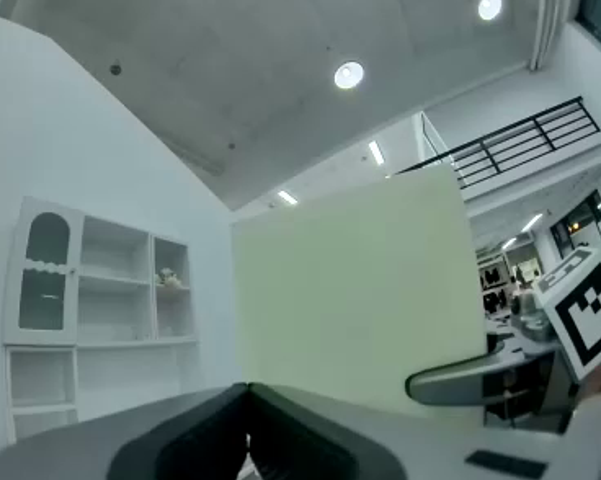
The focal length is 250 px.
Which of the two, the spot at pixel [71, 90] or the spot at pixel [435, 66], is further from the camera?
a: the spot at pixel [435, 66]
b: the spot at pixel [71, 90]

a: the spot at pixel [435, 66]

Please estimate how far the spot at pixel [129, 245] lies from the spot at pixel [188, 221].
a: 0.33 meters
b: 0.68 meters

b: 0.68 meters

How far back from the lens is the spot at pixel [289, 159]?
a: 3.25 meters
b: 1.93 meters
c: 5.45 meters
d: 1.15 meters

c: 5.45 meters

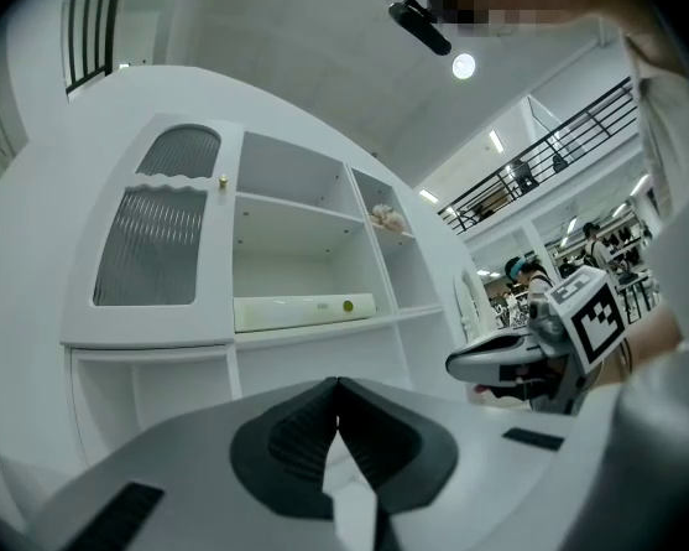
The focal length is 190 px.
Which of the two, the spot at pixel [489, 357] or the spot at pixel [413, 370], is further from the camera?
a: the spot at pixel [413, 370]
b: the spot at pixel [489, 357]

a: the spot at pixel [413, 370]

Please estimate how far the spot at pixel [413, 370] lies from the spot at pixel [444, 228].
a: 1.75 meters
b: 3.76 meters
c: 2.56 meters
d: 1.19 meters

a: 1.75 meters

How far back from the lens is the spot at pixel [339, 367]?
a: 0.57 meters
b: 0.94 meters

a: 0.57 meters

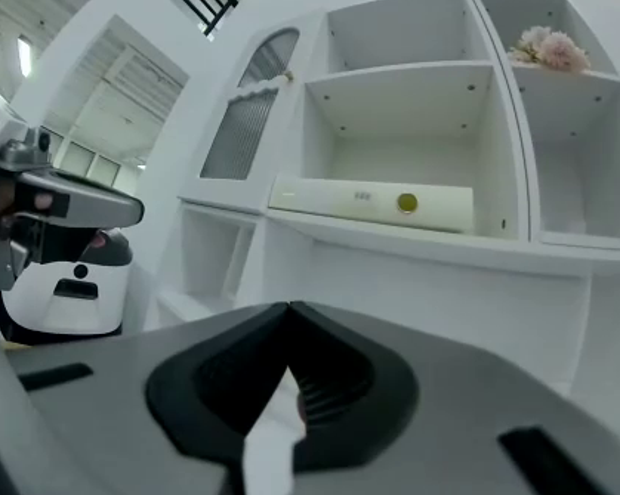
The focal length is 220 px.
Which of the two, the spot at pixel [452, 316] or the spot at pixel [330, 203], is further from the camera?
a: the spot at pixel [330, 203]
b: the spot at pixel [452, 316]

b: the spot at pixel [452, 316]

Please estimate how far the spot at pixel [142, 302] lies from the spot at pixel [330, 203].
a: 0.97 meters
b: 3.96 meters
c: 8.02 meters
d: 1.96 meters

a: 0.97 meters

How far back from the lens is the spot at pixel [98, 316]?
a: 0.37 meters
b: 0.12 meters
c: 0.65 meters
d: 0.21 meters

c: 0.65 meters

